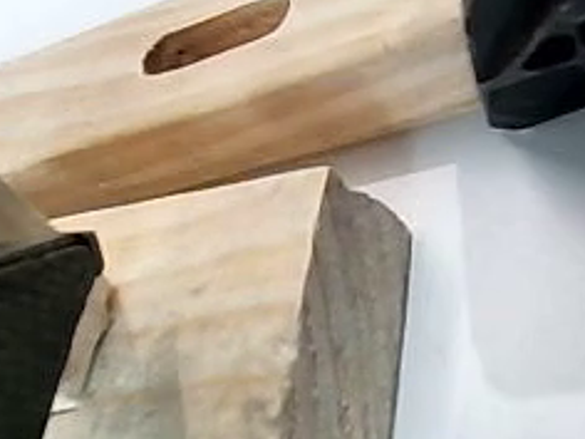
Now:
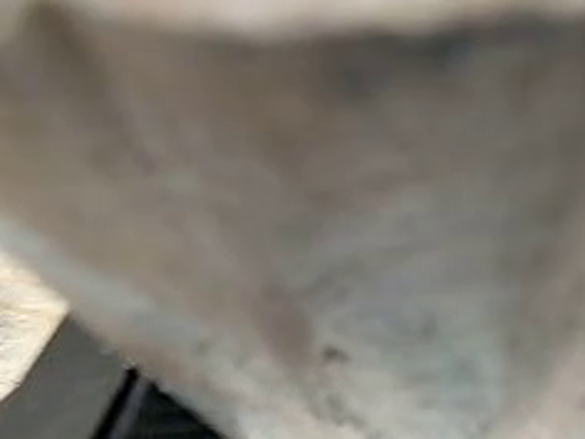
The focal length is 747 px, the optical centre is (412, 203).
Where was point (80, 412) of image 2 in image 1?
moved
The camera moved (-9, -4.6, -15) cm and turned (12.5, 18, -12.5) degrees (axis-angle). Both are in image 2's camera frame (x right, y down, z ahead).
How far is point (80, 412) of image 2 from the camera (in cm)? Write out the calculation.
In image 1: it moved, so can't triangulate
Estimated depth: about 6.2 cm
